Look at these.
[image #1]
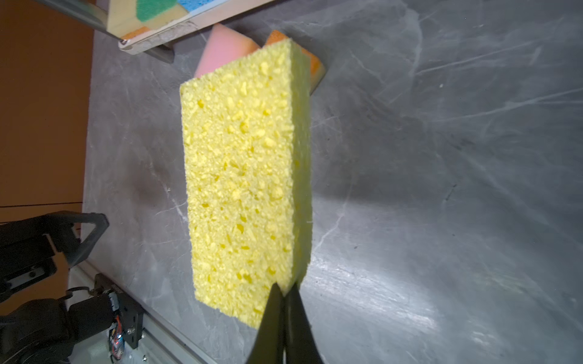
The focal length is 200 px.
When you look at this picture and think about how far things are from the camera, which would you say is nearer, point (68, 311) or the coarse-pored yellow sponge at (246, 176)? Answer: the coarse-pored yellow sponge at (246, 176)
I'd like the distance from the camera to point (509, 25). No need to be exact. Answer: 14cm
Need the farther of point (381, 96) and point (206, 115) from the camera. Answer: point (381, 96)
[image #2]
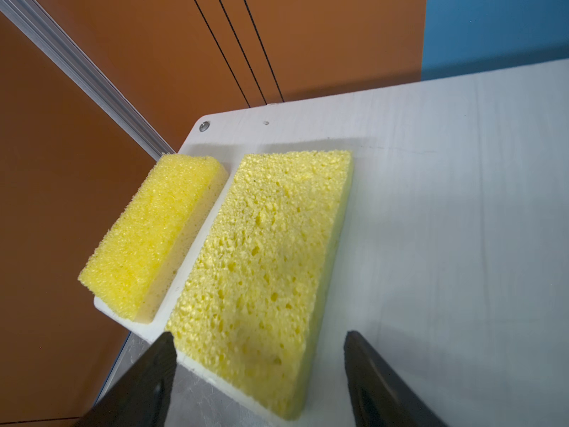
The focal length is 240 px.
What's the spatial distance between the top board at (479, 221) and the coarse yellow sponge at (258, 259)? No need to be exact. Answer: 10cm
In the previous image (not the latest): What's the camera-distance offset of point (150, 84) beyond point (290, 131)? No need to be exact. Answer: 30cm
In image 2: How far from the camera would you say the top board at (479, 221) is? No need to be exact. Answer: 12cm
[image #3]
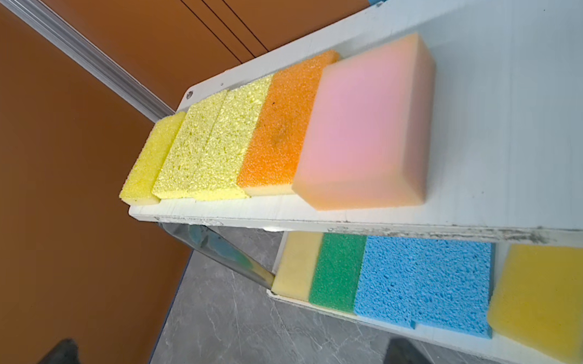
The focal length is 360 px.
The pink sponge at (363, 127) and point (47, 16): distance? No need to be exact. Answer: 82cm
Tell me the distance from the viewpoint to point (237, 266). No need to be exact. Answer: 55cm
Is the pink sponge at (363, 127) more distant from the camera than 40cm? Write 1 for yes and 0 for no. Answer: 0
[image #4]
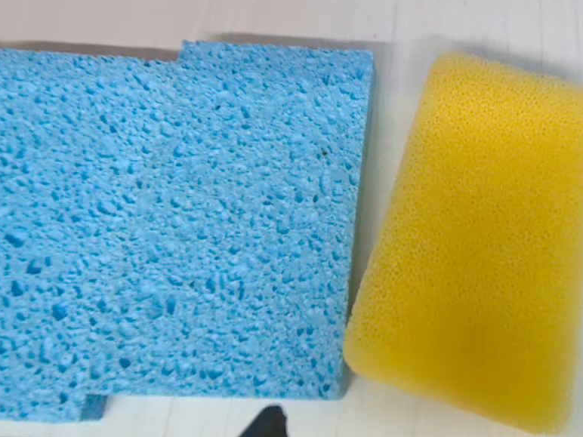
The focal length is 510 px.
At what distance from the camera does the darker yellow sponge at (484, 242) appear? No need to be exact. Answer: 16cm
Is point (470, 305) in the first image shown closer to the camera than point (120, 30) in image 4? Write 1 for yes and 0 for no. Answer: 1
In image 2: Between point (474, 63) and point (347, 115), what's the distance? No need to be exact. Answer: 24cm
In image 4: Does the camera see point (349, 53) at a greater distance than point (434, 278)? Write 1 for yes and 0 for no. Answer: 1
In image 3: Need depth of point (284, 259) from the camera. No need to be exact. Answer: 61cm
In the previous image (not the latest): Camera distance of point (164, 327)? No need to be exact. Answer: 85cm
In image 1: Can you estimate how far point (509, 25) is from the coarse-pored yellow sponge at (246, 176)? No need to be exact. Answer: 20cm
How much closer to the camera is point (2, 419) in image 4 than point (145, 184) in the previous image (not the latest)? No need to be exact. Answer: 21cm
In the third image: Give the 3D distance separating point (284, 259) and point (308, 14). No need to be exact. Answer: 37cm
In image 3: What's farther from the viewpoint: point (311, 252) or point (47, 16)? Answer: point (47, 16)
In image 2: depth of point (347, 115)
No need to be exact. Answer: 18cm
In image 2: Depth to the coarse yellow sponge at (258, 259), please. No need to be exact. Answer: 12cm
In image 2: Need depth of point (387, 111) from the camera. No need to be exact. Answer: 17cm
